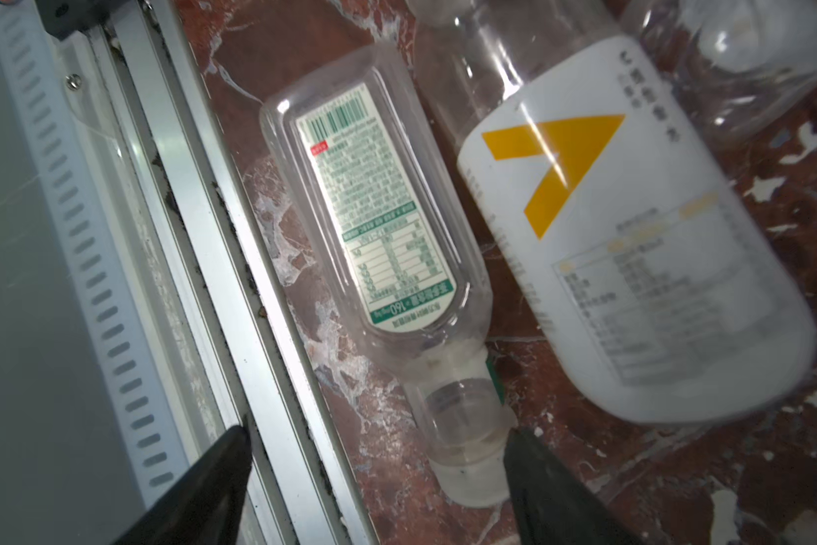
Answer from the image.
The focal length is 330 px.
The side-to-side move that centers the gripper on the white cap located at column 473, row 484 is 4 centimeters right.
The side-to-side move that centers the gripper on the bottle located at column 670, row 308 is 8 centimeters right.
The vertical component of the bottle located at column 670, row 308's offset from the gripper axis, in the wrist image, is 3 centimeters up.
The TCP, moving up or down in the tool frame to center on the white cap located at column 473, row 484, needs to go 4 centimeters down.
The approach depth from the fingertips to the bottle located at column 670, row 308 is about 1 centimeter.
